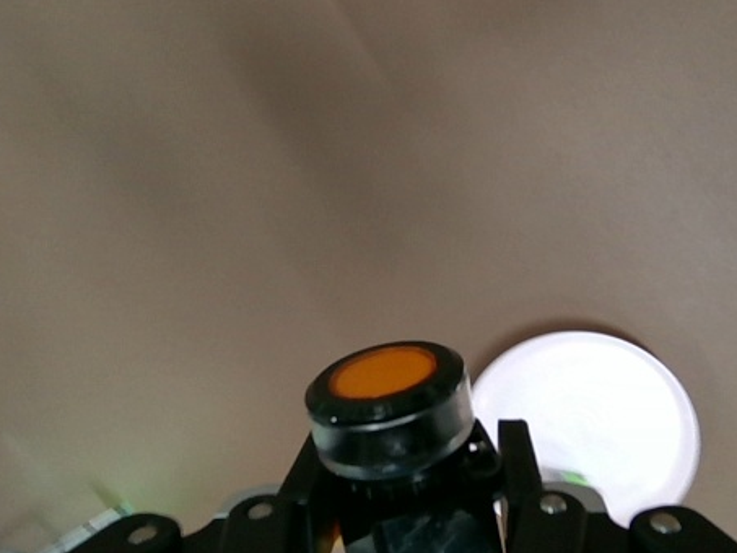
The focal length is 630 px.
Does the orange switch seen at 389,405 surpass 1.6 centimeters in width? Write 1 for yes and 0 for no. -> 1
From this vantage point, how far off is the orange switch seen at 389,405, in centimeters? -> ~12.2 centimeters
